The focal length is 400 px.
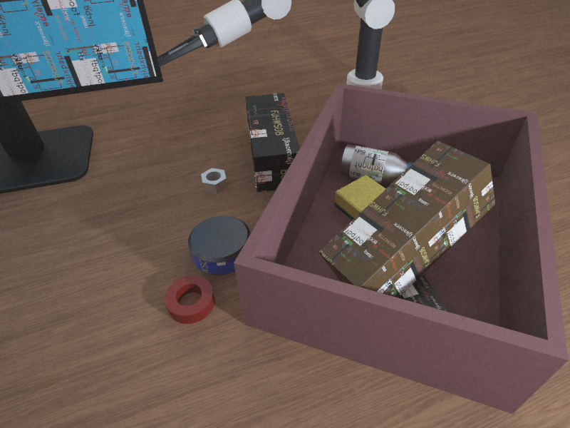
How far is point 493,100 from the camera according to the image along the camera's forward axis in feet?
2.789

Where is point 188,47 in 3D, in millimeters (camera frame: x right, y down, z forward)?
(-176, -303, 736)

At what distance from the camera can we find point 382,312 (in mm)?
374

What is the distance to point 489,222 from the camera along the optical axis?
59.8 cm

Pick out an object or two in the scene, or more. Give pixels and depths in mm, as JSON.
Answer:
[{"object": "box", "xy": [271, 139], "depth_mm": 643}, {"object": "can", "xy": [217, 244], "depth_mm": 537}]

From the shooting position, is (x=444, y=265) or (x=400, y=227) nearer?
(x=400, y=227)

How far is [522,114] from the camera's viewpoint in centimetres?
58.9

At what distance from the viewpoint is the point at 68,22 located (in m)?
0.598

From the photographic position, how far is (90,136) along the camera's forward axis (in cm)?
77.1

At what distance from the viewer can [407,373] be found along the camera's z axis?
43.1cm

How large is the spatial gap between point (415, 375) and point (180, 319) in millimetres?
274

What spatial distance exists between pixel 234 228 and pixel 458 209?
284 mm

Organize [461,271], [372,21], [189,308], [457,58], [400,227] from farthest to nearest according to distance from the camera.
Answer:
[457,58]
[372,21]
[461,271]
[189,308]
[400,227]

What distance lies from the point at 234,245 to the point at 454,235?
272 millimetres

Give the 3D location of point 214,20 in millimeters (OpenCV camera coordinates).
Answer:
(-130, -358, 747)

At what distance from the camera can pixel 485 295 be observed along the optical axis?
0.509 meters

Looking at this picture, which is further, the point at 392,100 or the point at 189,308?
the point at 392,100

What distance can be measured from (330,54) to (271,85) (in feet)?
0.714
